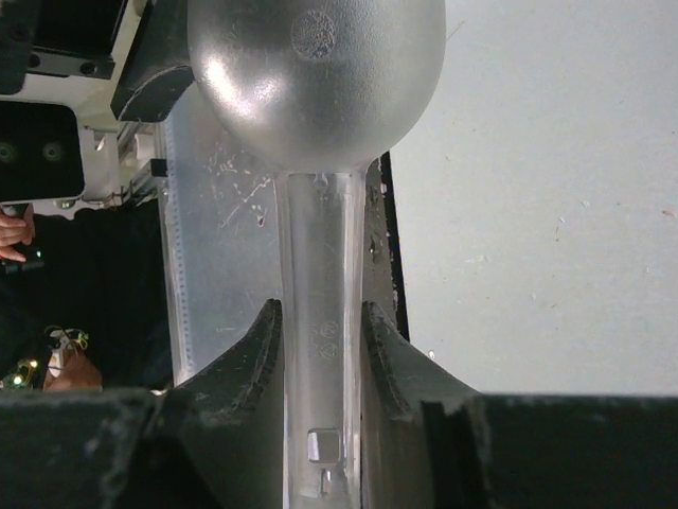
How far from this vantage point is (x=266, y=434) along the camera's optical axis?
0.278 feet

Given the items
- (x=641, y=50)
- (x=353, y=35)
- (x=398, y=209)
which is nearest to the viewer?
(x=353, y=35)

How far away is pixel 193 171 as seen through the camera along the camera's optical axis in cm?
63.8

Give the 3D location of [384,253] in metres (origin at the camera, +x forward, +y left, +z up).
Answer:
(0.328, -0.032, 0.000)

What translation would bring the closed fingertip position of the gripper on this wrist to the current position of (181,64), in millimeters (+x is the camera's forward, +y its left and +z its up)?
(3, 49, 82)

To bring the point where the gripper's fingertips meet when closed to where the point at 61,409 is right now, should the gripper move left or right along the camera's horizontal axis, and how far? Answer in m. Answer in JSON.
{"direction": "left", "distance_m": 0.016}

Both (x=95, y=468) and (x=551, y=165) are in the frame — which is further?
(x=551, y=165)

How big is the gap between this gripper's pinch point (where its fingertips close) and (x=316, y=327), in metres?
0.027

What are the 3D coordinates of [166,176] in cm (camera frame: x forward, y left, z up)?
(73.8, 28.2, 12.7)

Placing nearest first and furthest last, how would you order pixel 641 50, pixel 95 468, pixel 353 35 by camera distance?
pixel 95 468
pixel 353 35
pixel 641 50

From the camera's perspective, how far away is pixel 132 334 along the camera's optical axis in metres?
0.843

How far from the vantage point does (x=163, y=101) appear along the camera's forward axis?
0.601 feet

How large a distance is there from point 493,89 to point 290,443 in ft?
0.700

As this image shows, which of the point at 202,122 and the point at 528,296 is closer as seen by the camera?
the point at 528,296

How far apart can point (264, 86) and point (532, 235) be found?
186 millimetres

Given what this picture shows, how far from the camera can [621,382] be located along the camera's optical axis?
0.207 metres

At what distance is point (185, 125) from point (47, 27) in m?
0.518

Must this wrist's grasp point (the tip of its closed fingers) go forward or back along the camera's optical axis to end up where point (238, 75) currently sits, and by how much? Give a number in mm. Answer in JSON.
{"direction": "back", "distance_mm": 55}

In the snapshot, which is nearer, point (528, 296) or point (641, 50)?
point (641, 50)

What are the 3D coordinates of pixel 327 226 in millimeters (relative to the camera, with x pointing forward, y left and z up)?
(117, 3, 7)

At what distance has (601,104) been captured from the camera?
206mm

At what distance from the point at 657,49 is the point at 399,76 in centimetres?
15.5

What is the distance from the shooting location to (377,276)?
13.14 inches

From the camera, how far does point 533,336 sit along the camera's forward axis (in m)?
0.240

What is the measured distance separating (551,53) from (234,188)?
1.244 feet

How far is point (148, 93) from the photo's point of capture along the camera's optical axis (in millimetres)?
173

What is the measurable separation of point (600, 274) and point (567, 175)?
0.161 feet
